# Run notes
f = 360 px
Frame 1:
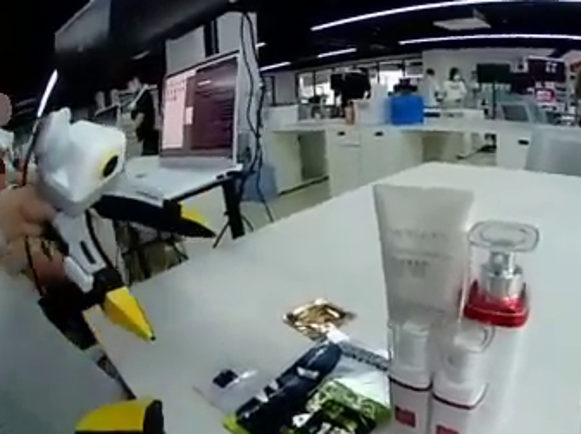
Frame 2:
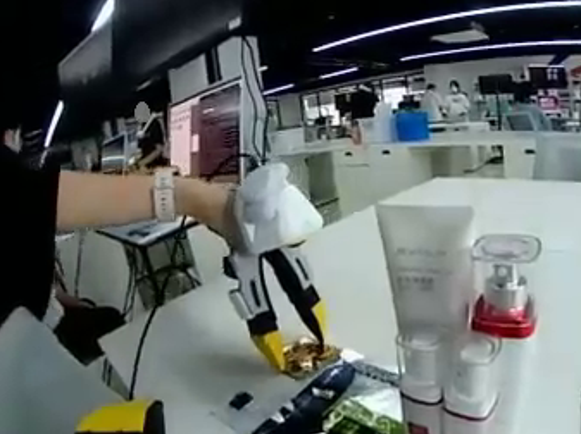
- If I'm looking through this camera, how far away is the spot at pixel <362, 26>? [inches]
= 184.3
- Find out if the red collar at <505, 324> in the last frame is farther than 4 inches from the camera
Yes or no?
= Yes.
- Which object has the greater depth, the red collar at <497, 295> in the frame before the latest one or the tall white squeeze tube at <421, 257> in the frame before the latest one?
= tall white squeeze tube
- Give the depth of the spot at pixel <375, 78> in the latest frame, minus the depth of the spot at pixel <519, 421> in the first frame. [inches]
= 199.9
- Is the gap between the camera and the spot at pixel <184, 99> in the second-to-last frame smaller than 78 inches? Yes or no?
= Yes.
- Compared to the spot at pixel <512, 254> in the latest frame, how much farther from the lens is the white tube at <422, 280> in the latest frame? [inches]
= 1.4
